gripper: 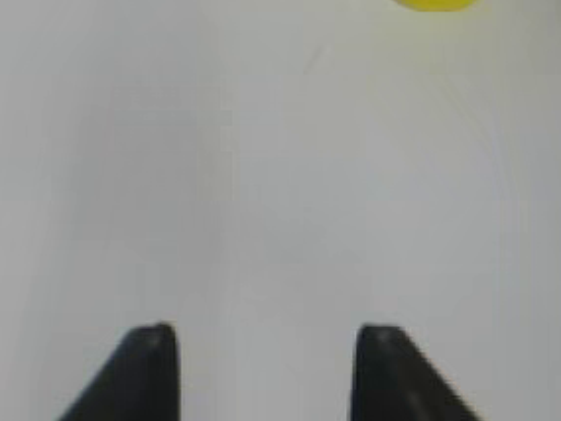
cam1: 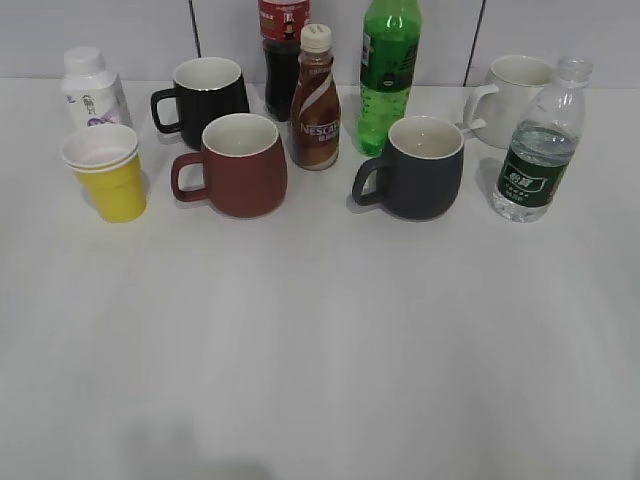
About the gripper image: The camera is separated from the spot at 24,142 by 381 millimeters.
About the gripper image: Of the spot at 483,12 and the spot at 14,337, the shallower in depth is the spot at 14,337.
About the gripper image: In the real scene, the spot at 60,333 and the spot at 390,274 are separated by 117 millimeters, point to point.
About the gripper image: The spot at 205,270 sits 346 millimeters from the camera.
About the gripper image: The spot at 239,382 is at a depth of 320 millimeters.
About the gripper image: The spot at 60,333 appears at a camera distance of 329 millimeters.
